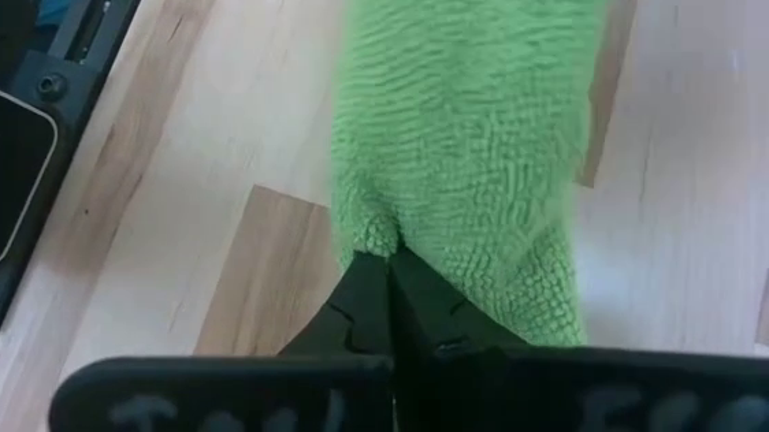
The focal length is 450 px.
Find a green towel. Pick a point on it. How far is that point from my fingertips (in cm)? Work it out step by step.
Where the fingertips would meet: at (376, 264), depth: about 10.9 cm
Green towel: at (475, 21), depth: about 9.9 cm
Forward = object depth - fingertip depth = 9.9 - 10.9 = -1.0 cm
Right of the fingertips: about 2.1 cm
Down from the fingertips: about -5.6 cm
Distance = sqrt(forward^2 + right^2 + down^2) = sqrt((-1.0)^2 + 2.1^2 + (-5.6)^2) = 6.1 cm
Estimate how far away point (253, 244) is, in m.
0.12
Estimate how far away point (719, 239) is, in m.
0.11
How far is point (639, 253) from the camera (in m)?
0.12
